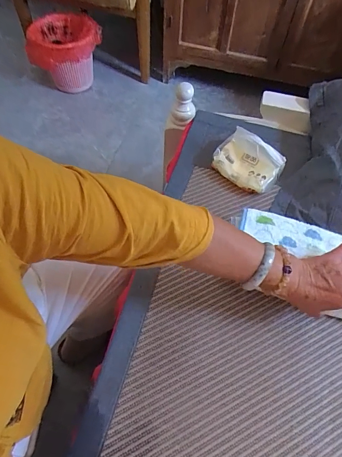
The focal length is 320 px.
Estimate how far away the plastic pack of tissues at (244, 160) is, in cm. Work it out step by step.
Endpoints: (220, 144), (276, 182)
True size ≈ 13.5 cm
Size in the image = √((276 − 220)² + (182 − 144)²) = 68 px
Distance = focal length × true size / size in the image = 320 × 13.5 / 68 = 63.5 cm
